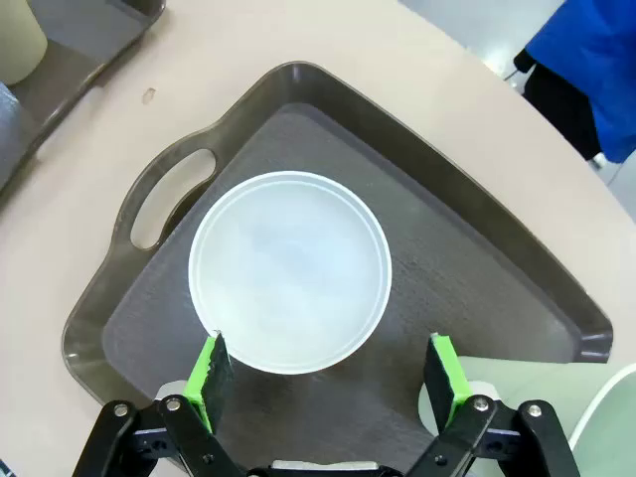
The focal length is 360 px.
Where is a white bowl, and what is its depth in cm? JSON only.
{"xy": [290, 286], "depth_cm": 23.0}
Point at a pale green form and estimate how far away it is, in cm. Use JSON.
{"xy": [537, 383], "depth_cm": 13.9}
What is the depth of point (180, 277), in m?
0.237
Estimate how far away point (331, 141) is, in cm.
26.9
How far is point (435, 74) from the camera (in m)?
0.299
